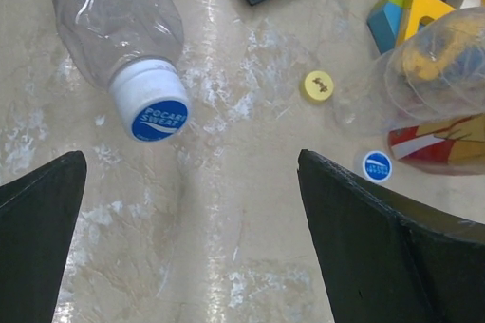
Q: Would nudging the white cap at x=147, y=90 leftward in the camera's view give it more room from the yellow cap at x=316, y=85?
A: Yes
Q: Would the yellow cap at x=316, y=85 survive a crop that discards everything to the right of the gripper?
A: No
Q: If someone blew on the white cap at x=147, y=90 from the side facing away from the middle of the photo, which way would it drift in the image, right or left?
A: Right
